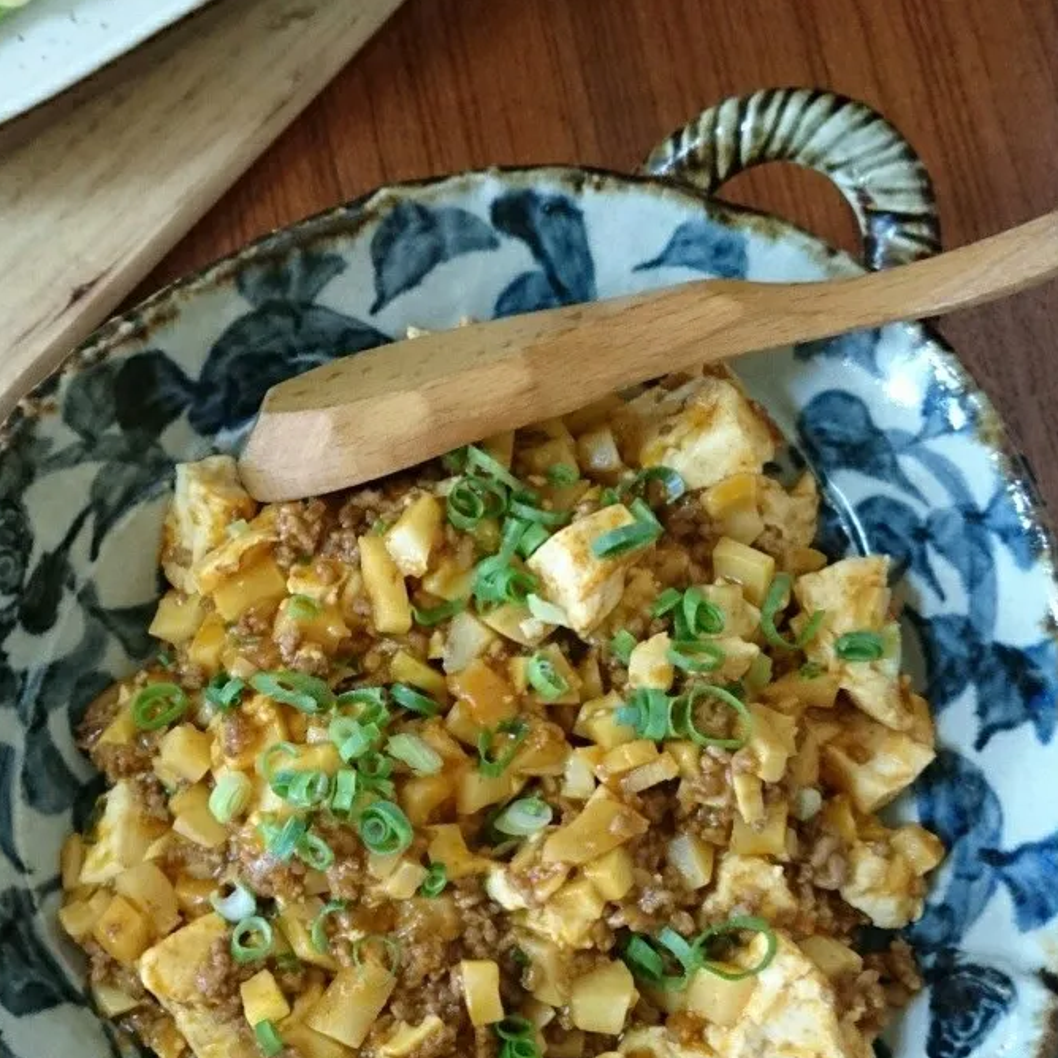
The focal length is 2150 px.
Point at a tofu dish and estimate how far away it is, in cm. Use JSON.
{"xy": [510, 822], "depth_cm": 42.1}
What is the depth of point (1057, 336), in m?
0.486
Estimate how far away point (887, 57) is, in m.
0.508
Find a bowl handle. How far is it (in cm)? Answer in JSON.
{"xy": [816, 149], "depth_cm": 43.3}
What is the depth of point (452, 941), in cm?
42.2
